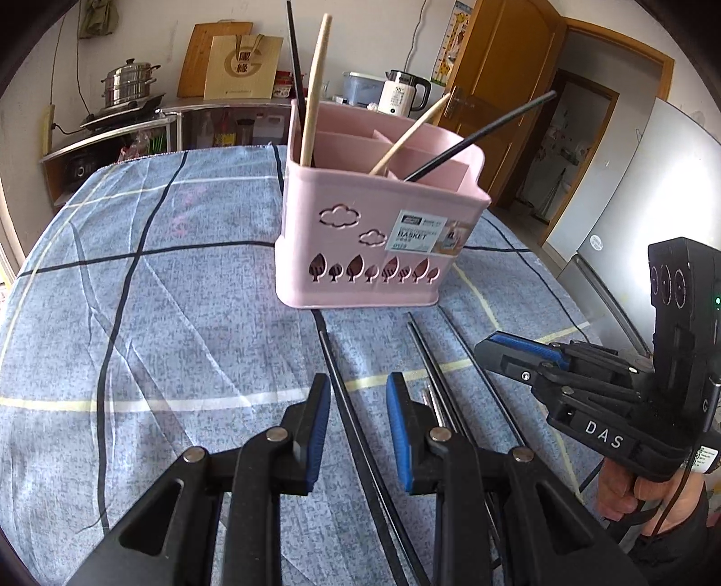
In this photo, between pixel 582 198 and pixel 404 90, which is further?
pixel 582 198

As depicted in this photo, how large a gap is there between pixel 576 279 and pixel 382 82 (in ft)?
3.996

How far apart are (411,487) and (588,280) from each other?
1.064 metres

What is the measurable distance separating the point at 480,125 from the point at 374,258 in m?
1.481

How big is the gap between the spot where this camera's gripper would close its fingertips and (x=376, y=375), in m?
0.056

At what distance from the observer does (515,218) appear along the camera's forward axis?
2.724 metres

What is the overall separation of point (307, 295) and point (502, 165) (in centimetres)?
183.3

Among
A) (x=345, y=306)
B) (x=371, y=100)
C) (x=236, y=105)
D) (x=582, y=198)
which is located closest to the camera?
(x=345, y=306)

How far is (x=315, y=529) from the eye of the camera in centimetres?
11.1

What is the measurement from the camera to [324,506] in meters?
0.121

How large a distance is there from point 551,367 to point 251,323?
0.189 metres

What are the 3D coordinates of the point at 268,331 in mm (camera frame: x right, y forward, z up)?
(-60, 184, -15)

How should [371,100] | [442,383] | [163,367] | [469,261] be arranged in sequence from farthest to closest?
[371,100] → [469,261] → [442,383] → [163,367]

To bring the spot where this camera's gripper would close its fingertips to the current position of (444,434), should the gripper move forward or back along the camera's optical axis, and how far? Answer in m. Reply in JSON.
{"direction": "back", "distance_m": 0.055}

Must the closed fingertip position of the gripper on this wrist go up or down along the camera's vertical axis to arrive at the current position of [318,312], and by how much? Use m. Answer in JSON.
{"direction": "up", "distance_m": 0.033}

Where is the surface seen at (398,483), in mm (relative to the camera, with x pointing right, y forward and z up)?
(25, 138, -101)

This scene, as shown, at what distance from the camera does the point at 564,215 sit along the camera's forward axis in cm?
208.9

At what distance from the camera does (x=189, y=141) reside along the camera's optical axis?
92.0 centimetres

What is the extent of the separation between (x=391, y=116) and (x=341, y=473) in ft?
0.871

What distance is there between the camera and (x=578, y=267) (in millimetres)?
768

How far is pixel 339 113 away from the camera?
0.183 meters

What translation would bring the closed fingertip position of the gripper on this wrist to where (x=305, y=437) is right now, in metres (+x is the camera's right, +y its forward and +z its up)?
(-0.015, -0.053, -0.004)

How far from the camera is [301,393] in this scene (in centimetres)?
16.3

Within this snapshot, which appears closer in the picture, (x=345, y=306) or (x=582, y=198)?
(x=345, y=306)

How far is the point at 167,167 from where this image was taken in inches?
12.72

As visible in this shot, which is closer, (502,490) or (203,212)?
(502,490)

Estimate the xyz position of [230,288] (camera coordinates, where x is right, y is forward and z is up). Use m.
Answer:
(-0.100, 0.205, 0.017)
